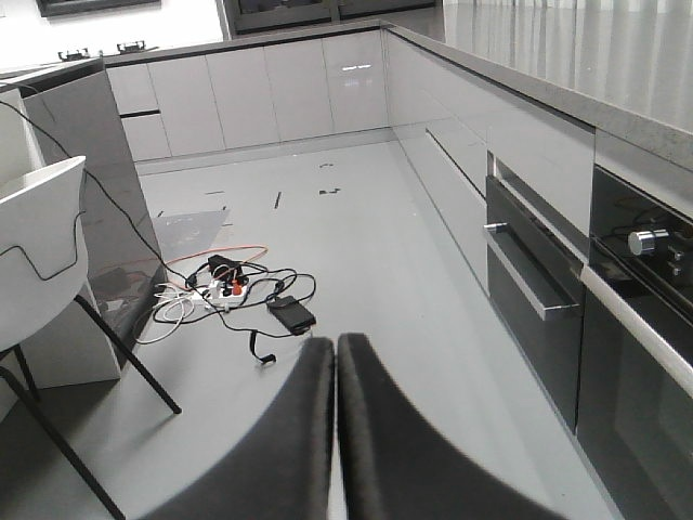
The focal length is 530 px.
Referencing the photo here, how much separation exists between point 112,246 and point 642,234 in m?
1.58

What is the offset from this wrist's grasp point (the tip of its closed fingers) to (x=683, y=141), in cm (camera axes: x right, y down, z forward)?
(38.2, -13.5, 46.9)

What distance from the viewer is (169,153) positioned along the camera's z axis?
3836 millimetres

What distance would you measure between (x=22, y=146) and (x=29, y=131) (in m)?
0.04

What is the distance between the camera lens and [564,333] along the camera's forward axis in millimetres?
1097

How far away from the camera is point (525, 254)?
1.26 meters

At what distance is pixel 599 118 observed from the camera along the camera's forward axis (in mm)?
765

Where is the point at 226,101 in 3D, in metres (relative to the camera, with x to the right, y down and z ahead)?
(-0.731, -0.930, 3.675)

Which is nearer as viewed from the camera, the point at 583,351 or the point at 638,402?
the point at 638,402

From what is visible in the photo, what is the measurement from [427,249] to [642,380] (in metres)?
1.43

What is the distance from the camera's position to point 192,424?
1.46 m

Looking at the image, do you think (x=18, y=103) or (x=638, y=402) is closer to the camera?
(x=638, y=402)

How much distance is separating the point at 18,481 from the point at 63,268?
2.022 ft

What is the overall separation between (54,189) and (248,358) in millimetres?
843

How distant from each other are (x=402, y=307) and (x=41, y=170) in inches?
45.71

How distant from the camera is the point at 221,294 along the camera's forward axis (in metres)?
2.05

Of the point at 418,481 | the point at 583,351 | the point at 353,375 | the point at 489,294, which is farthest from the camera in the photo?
the point at 489,294

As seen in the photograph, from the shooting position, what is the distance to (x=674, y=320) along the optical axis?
70.2 centimetres

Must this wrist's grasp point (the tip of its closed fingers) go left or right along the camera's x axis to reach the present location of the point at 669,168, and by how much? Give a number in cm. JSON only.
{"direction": "right", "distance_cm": 39.6}

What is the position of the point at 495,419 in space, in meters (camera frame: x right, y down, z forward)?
(0.400, 0.453, 1.335)

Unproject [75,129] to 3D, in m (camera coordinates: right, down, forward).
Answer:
(-0.785, -0.327, 1.639)

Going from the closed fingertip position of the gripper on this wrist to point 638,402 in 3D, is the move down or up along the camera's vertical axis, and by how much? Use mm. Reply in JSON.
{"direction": "down", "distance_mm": 225}

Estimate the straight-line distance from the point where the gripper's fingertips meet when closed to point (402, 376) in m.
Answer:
1.47

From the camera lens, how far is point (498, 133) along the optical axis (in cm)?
129.8

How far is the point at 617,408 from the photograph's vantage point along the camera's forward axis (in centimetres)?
90.9

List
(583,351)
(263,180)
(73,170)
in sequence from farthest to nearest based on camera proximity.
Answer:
(263,180) → (73,170) → (583,351)
